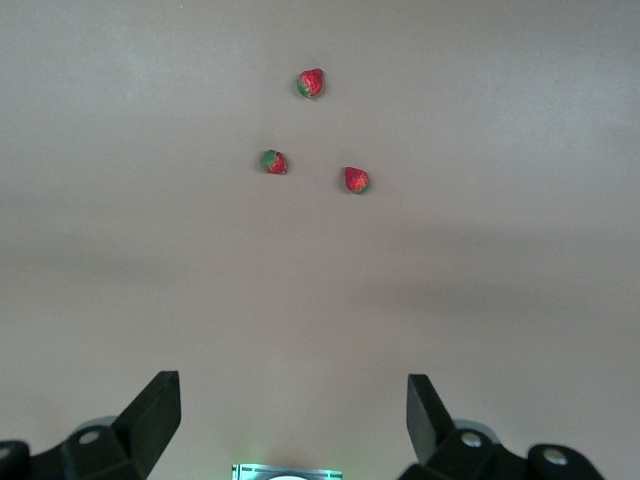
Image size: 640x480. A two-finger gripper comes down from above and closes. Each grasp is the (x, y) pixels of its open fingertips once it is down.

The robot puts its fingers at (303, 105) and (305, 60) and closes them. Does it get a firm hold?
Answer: Yes

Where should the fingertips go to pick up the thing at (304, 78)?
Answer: [[290, 88], [331, 80]]

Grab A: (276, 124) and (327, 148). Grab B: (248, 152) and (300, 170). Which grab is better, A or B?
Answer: B

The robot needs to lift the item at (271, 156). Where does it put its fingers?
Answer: [[262, 144], [285, 180]]

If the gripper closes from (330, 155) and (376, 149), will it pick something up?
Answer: No

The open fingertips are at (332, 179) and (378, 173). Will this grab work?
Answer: Yes

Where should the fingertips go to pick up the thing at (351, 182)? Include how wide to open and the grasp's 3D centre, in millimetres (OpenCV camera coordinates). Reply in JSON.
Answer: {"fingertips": [[337, 180], [373, 180]], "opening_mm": 50, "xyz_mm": [46, -84, 536]}

